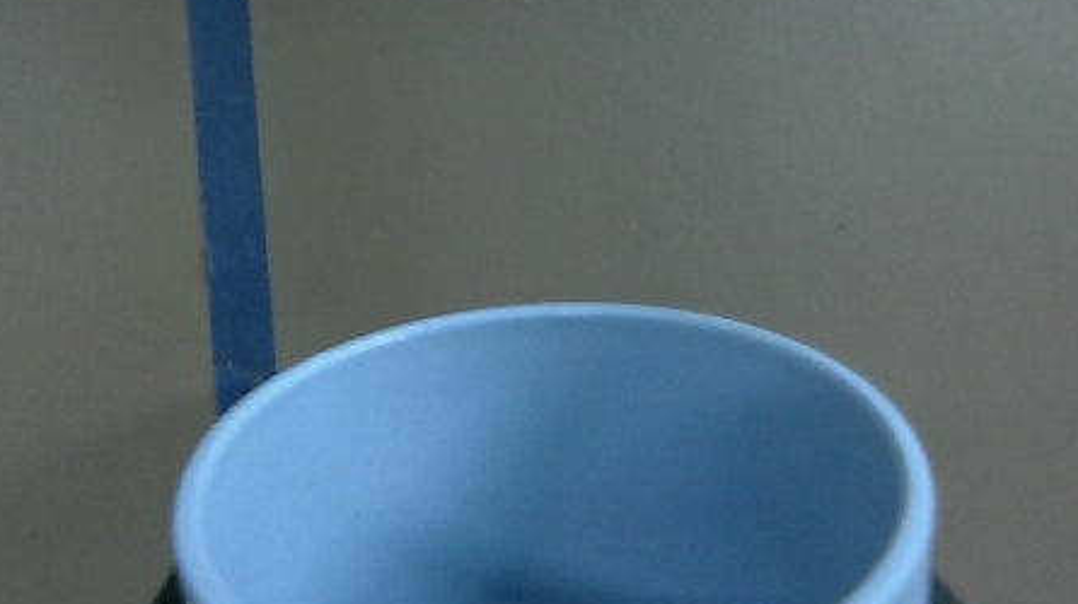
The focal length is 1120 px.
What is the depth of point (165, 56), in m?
0.178
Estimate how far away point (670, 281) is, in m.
0.193
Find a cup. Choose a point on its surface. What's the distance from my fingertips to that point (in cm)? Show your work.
Where the fingertips would meet: pixel (535, 564), depth ≈ 16.0 cm
Cup: pixel (588, 518), depth ≈ 15.6 cm
Forward = object depth - fingertip depth = 15.6 - 16.0 = -0.4 cm
Right of the fingertips ≈ 0.7 cm
Down from the fingertips ≈ -0.8 cm
Straight-line distance = sqrt(forward^2 + right^2 + down^2) = sqrt((-0.4)^2 + 0.7^2 + (-0.8)^2) = 1.1 cm
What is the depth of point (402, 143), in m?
0.185
